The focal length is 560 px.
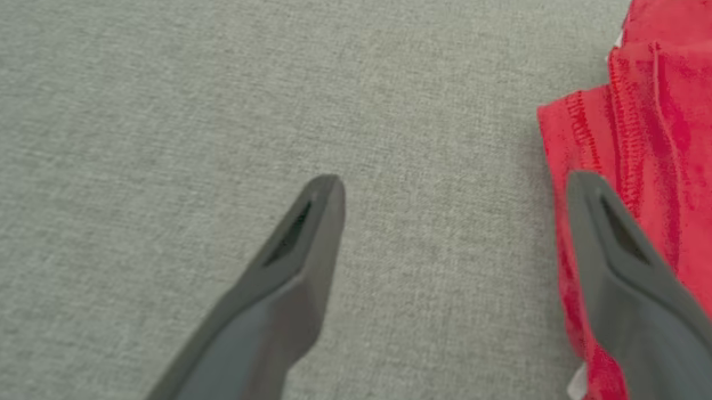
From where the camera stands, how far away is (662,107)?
0.521 ft

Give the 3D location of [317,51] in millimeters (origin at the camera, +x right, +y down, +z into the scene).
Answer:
(-15, -61, 229)

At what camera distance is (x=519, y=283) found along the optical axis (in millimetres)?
171

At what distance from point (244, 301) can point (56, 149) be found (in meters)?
0.137

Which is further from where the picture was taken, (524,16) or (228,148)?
(524,16)

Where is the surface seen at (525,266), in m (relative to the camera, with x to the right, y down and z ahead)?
(0.053, 0.021, 0.174)

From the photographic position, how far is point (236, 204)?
0.601 ft

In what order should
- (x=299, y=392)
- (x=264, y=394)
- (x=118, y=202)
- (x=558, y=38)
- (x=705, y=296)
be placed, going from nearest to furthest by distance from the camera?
(x=264, y=394) < (x=705, y=296) < (x=299, y=392) < (x=118, y=202) < (x=558, y=38)

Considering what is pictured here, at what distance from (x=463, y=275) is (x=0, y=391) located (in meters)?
0.121

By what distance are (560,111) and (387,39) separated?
0.086 meters

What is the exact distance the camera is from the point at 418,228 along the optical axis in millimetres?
181

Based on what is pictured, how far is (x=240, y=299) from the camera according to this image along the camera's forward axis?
0.085 metres

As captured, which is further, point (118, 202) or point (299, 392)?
point (118, 202)

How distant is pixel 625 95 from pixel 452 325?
0.092 metres

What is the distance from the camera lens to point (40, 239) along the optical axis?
0.173 meters

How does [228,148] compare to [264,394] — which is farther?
[228,148]

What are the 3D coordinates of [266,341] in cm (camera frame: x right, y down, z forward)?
(-1.2, 1.9, 8.2)

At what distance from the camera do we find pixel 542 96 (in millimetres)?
222

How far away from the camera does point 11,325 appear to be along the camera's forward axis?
159mm

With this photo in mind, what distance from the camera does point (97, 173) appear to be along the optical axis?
18.7 centimetres

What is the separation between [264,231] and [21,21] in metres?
0.141

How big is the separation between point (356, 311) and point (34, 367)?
3.17 inches

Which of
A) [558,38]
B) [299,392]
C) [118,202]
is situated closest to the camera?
[299,392]
